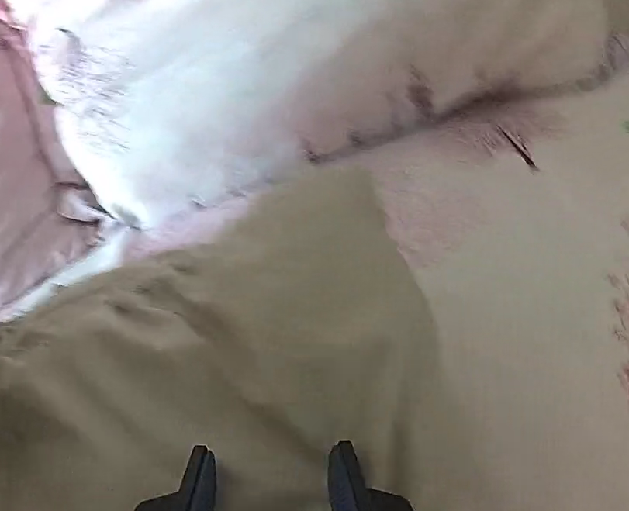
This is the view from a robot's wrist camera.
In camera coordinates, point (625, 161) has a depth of 27.8 centimeters.
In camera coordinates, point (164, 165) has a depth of 38.0 centimeters.
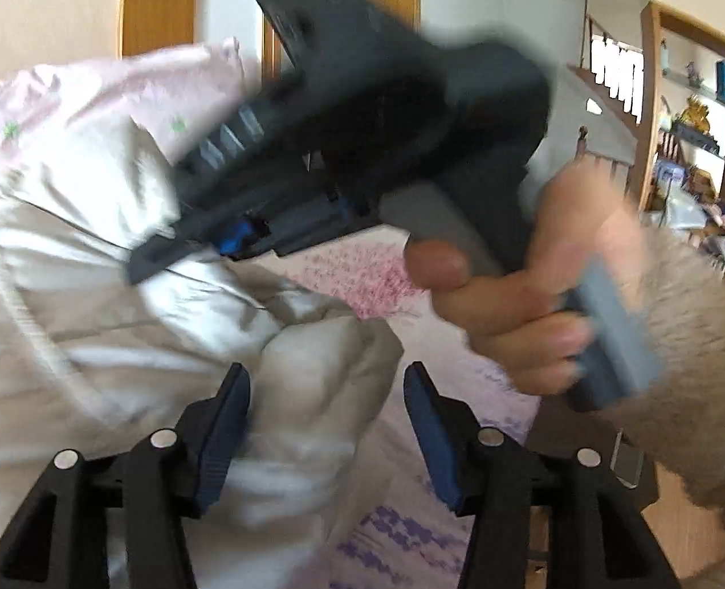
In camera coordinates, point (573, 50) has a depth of 294.1 centimeters.
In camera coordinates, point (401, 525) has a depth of 17.1 centimeters.
